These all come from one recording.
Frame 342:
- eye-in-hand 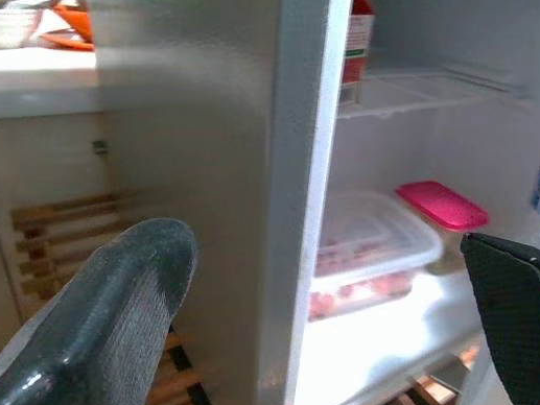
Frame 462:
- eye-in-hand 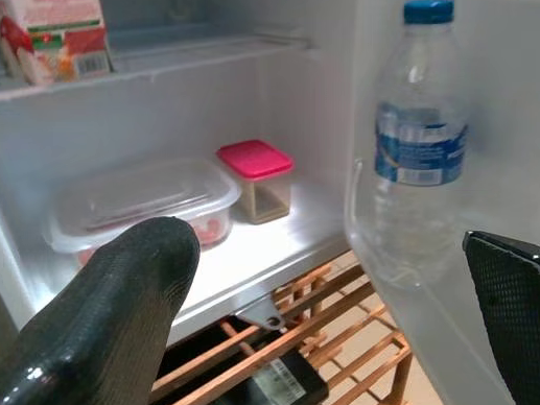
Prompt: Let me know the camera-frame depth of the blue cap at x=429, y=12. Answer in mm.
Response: In this image, the depth of the blue cap at x=429, y=12 is roughly 290 millimeters.

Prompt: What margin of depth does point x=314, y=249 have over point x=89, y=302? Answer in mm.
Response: The additional distance from the camera to point x=314, y=249, beyond point x=89, y=302, is 411 millimeters.

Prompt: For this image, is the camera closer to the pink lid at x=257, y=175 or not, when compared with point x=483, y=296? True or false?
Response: false

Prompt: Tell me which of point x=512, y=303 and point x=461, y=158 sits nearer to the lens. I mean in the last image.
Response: Between point x=512, y=303 and point x=461, y=158, the lens is nearest to point x=512, y=303.

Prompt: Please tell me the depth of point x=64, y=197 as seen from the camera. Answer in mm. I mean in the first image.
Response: Point x=64, y=197 lies at roughly 622 millimeters from the camera.

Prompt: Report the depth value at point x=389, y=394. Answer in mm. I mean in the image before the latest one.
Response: Measured from the camera, point x=389, y=394 is 360 millimeters away.

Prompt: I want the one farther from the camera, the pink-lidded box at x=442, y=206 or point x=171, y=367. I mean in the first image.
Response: Comparing point x=171, y=367 and the pink-lidded box at x=442, y=206, the more distant object is the pink-lidded box at x=442, y=206.

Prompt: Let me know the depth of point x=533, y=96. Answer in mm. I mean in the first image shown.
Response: The depth of point x=533, y=96 is 433 millimeters.

